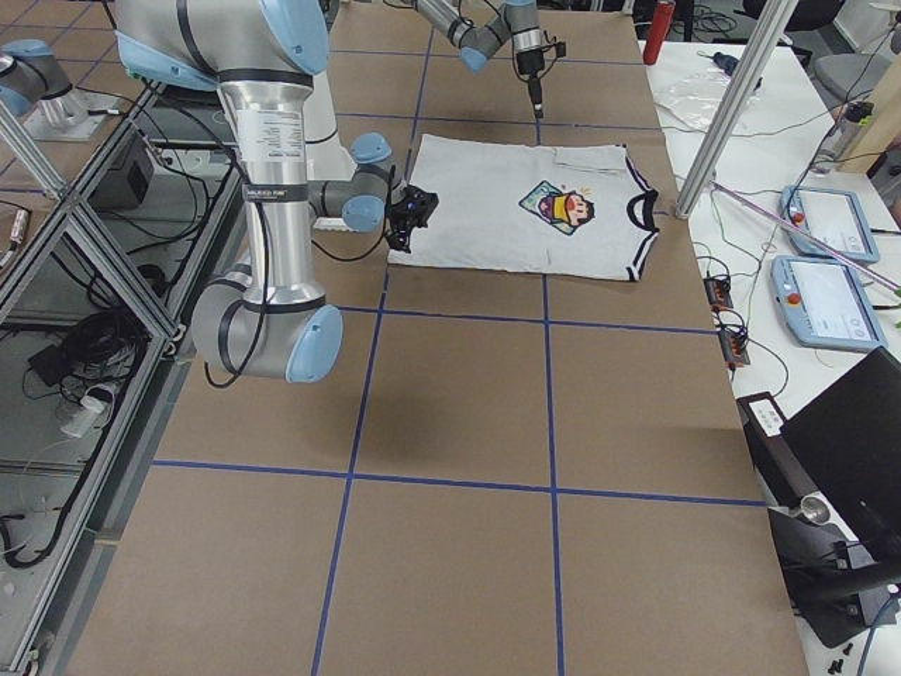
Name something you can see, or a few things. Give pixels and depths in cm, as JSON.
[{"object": "red cylinder", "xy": [662, 21], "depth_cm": 196.9}, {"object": "aluminium frame post", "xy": [772, 21], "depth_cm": 101.5}, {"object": "aluminium side frame rack", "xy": [103, 265], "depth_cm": 173.1}, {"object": "black monitor stand", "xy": [829, 575], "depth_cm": 97.5}, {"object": "black laptop", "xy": [845, 442], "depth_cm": 87.8}]
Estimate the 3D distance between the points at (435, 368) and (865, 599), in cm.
91.4
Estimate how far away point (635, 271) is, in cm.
129.9
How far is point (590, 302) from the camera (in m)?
1.27
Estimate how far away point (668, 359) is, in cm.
118.0
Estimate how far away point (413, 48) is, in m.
1.97
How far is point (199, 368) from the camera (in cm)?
115.6
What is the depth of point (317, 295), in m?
0.74
